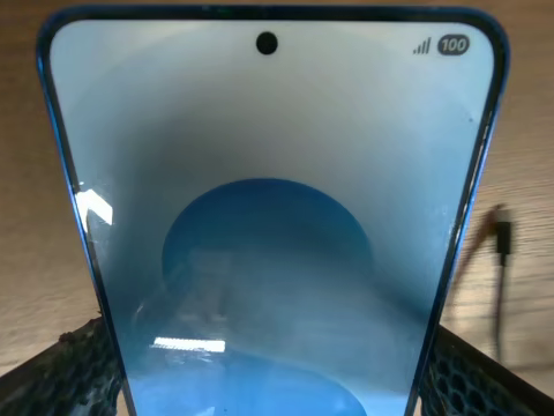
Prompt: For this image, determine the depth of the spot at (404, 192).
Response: Maybe 0.07 metres.

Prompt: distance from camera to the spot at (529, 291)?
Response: Its depth is about 0.22 metres.

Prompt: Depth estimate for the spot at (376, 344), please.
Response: It's 0.09 metres away.

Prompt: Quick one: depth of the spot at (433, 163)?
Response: It's roughly 0.07 metres from the lens.

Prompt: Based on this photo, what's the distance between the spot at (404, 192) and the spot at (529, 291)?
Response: It comes to 0.21 metres.

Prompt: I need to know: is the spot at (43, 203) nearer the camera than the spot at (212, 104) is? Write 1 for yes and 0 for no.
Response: 0

